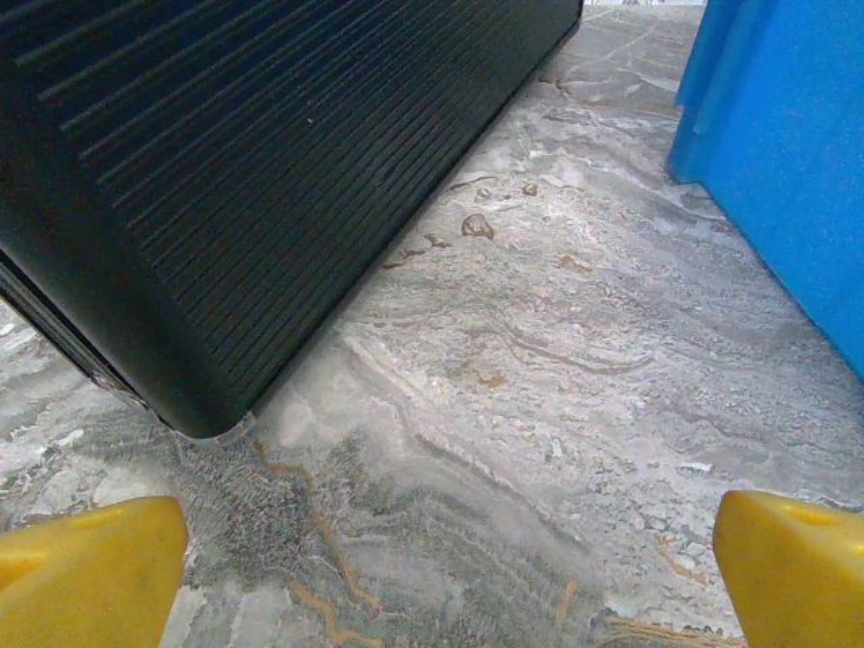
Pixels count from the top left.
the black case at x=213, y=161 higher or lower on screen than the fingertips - higher
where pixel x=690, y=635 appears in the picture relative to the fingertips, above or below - below
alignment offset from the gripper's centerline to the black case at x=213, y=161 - 4.9 cm left; 5.5 cm up
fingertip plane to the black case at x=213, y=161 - 4.5 cm
